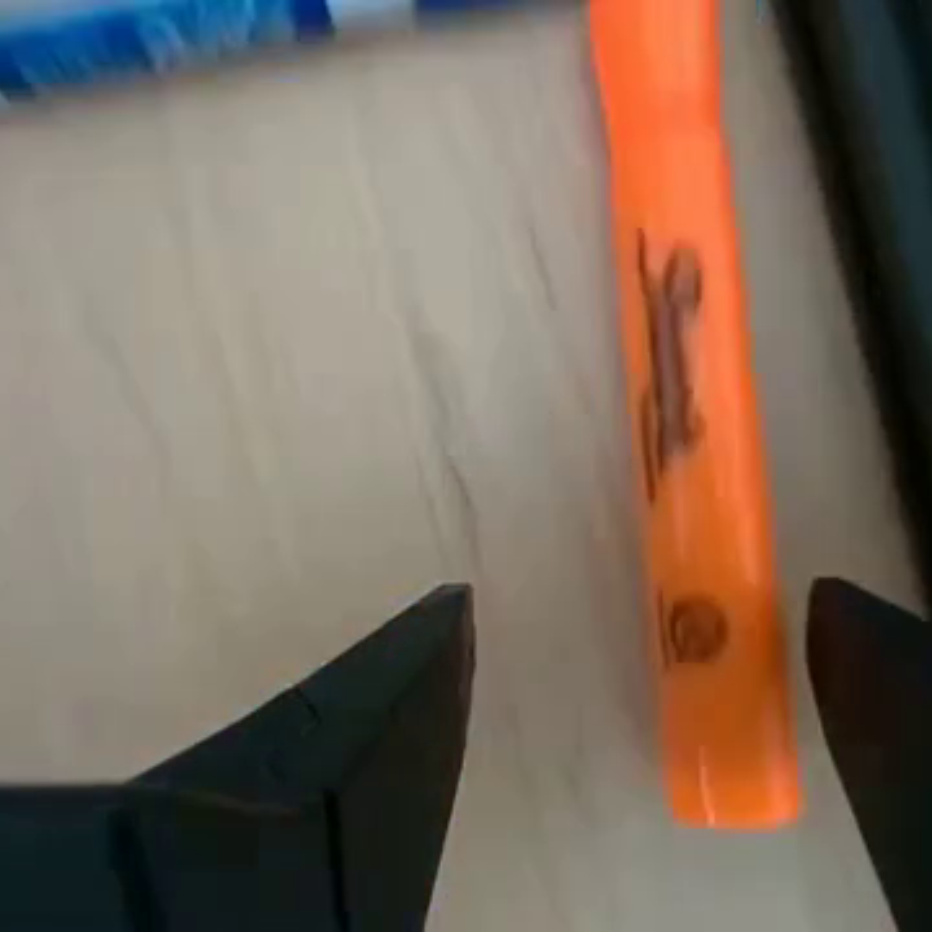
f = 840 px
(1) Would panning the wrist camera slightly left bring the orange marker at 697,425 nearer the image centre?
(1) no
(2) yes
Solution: (1) no
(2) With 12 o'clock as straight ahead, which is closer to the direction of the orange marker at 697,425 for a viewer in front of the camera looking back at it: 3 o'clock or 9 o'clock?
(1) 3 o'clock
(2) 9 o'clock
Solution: (2) 9 o'clock
